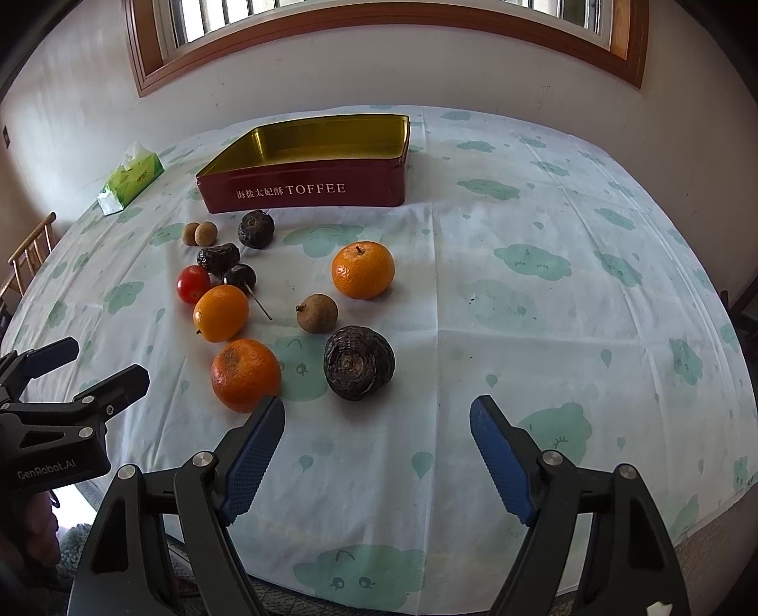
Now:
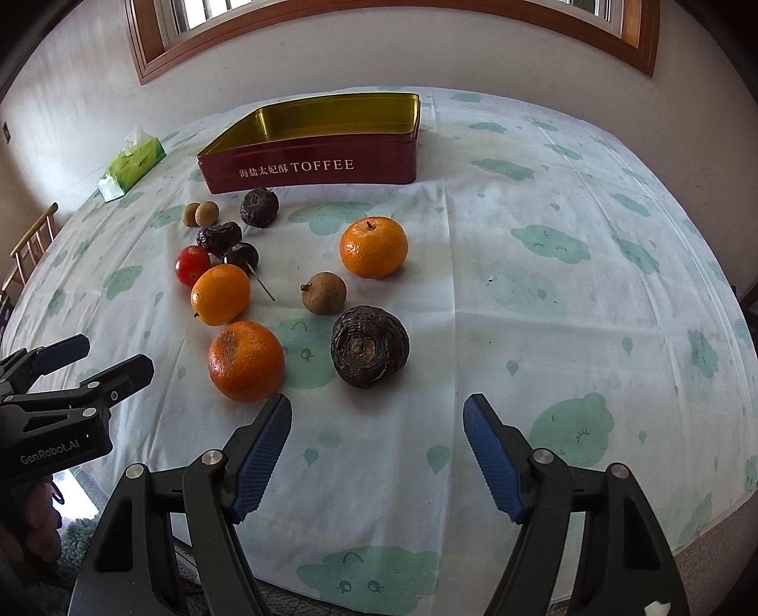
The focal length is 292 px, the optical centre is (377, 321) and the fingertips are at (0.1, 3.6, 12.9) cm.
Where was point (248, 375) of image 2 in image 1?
[248, 389]
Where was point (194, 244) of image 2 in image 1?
[194, 263]
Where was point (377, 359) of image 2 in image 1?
[366, 373]
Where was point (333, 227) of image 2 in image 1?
[325, 250]
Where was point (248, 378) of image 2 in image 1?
[249, 391]
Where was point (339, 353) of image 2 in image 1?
[331, 368]
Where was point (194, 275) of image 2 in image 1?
[195, 293]
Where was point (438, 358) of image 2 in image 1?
[422, 373]
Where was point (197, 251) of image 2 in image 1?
[198, 271]
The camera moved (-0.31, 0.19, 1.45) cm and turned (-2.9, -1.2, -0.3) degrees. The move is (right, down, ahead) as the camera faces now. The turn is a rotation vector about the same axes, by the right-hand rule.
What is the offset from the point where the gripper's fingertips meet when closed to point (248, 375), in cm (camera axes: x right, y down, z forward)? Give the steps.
In image 1: (248, 389)
Lens distortion: small
With the camera's turn undone = (248, 389) rotated by (2.9, 1.2, 0.3) degrees = (256, 372)
Disparity in x = 256 - 248 = 8 px, too small to triangulate
Depth ≈ 12.5 cm
Right of the camera ≈ -6.0 cm
Down from the camera ≈ 2.5 cm
From the fingertips = (right, down, depth) - fingertips = (-6.0, 2.5, 12.5) - (0.1, 3.6, 12.9) = (-6.1, -1.1, -0.4) cm
Would the fingertips close on that exact spot? no
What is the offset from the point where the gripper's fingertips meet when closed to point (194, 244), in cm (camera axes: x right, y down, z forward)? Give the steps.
In image 1: (194, 263)
Lens distortion: too large to triangulate
Depth ≈ 22.6 cm
Right of the camera ≈ -17.1 cm
Down from the camera ≈ -7.2 cm
From the fingertips = (right, down, depth) - fingertips = (-17.1, -7.2, 22.6) - (0.1, 3.6, 12.9) = (-17.2, -10.8, 9.7) cm
Would the fingertips close on that exact spot? no
